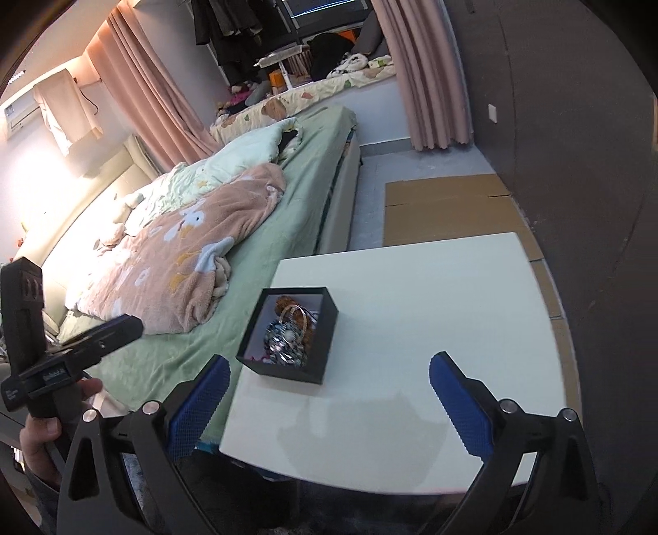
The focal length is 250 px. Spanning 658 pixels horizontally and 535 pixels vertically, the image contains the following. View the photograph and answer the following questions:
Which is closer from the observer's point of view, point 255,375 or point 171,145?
point 255,375

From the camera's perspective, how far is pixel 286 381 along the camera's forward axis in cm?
32.8

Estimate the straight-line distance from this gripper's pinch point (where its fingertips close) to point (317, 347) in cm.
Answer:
17.9

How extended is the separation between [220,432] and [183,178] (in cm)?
127.8

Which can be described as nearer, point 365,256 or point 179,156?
point 365,256

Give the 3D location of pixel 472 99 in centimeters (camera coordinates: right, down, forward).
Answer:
(90.7, -115.3, 109.2)

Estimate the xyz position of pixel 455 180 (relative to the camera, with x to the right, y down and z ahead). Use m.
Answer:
(0.703, -0.569, 1.204)

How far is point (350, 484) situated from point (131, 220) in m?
1.62

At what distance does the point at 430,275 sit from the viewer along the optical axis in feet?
1.18

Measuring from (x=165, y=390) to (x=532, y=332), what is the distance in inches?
24.18

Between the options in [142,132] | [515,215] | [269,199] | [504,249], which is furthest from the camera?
[142,132]

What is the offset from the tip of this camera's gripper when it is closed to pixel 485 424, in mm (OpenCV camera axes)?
(48, 9, -70)

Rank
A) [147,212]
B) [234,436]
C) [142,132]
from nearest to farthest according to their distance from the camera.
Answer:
1. [234,436]
2. [147,212]
3. [142,132]

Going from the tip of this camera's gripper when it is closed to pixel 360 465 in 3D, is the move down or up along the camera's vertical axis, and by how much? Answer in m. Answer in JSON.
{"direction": "down", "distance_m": 0.167}

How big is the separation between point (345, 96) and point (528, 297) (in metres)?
1.69

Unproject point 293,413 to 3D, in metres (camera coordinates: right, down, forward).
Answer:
(-0.045, 0.169, 0.294)

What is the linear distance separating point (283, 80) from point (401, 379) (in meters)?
2.00

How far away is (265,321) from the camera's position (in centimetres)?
36.4

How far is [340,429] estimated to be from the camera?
0.26 m

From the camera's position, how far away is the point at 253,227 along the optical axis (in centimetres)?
62.5

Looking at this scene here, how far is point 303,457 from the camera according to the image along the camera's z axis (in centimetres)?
24.9

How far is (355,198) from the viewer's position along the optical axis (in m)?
1.39

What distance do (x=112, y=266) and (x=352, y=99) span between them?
1768 millimetres

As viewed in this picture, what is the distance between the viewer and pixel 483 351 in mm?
258

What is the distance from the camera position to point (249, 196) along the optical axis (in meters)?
0.66

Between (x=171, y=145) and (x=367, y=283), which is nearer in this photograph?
(x=367, y=283)

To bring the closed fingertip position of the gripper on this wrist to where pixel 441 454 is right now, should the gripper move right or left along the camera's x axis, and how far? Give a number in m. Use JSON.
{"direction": "right", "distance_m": 0.118}
